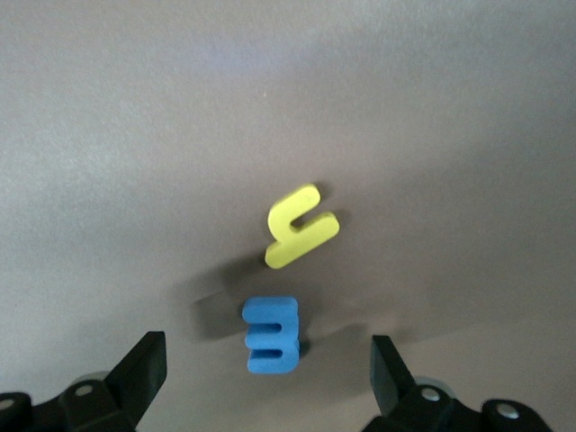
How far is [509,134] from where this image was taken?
132mm

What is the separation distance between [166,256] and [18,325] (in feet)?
0.279

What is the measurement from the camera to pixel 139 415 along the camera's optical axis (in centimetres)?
12.5

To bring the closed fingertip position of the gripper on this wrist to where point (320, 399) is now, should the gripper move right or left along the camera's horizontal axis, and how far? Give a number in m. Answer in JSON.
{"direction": "right", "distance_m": 0.025}

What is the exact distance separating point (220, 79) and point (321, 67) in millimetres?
38

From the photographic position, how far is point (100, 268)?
15.5 cm

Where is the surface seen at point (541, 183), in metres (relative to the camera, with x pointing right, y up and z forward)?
(0.100, 0.015, 0.137)

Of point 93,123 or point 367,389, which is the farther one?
point 367,389

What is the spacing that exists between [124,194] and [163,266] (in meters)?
0.035

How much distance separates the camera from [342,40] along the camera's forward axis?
124 millimetres

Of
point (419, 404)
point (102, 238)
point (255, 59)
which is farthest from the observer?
point (102, 238)

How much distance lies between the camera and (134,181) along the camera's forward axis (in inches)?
5.59

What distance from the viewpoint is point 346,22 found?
0.122 m

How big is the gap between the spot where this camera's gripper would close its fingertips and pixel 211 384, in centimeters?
3.6

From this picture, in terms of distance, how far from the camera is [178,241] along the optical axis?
0.150 meters

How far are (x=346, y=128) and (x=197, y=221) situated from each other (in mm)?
71

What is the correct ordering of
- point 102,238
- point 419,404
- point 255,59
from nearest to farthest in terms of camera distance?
point 419,404 → point 255,59 → point 102,238

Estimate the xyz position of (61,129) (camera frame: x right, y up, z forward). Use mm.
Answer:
(-90, 36, 136)

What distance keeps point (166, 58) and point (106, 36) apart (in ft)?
0.075

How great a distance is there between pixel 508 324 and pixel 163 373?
0.508 feet

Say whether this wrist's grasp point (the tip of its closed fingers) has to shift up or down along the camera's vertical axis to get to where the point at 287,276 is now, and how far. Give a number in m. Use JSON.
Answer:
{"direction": "up", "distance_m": 0.037}

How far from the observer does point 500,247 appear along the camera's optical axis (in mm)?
146

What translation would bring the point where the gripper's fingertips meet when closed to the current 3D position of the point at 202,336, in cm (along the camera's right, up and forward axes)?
(-3.1, 0.7, 0.0)

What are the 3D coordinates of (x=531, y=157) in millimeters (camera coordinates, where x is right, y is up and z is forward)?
(94, 24, 135)

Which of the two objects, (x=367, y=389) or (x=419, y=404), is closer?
(x=419, y=404)

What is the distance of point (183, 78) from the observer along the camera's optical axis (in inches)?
5.10

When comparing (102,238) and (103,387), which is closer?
(103,387)
